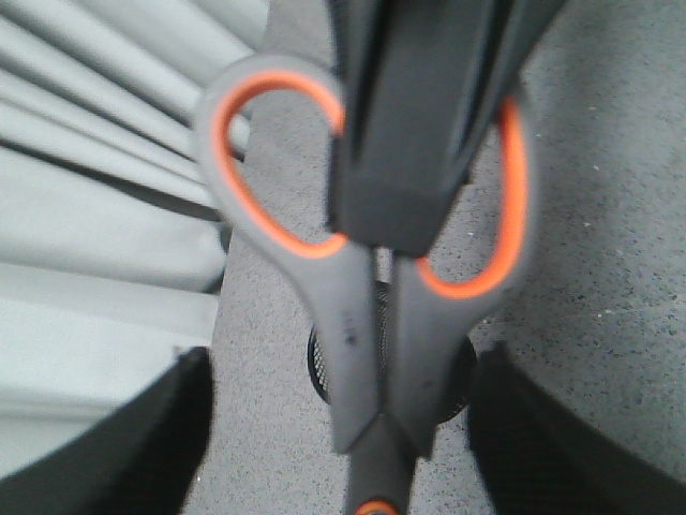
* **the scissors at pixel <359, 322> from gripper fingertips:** 21 mm
